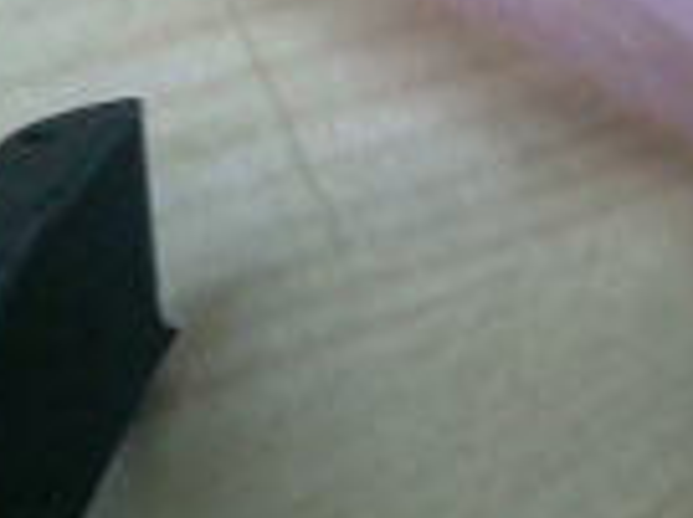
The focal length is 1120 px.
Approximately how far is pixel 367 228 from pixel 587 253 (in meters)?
0.027

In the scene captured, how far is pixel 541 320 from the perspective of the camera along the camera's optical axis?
134 millimetres

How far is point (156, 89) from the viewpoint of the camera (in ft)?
0.479

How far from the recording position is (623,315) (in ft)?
0.438

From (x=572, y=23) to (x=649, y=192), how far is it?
24 mm

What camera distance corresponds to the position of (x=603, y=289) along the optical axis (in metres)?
0.135

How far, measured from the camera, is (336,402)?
0.131 metres

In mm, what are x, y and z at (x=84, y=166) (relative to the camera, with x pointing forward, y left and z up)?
(91, 21, 8)

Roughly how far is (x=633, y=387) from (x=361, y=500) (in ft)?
0.112

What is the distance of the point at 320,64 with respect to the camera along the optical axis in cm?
14.6

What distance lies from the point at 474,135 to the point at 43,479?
0.077m

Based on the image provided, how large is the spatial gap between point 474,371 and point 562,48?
4.3 cm

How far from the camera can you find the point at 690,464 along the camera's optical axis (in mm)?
127

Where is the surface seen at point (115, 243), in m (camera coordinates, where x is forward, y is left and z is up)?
(0.095, 0.019, 0.001)

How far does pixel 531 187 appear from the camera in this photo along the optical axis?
0.140m

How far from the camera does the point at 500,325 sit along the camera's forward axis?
0.134m

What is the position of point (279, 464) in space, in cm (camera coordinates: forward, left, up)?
(12.9, 0.7, -2.3)

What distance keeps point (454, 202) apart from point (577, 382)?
0.088 ft
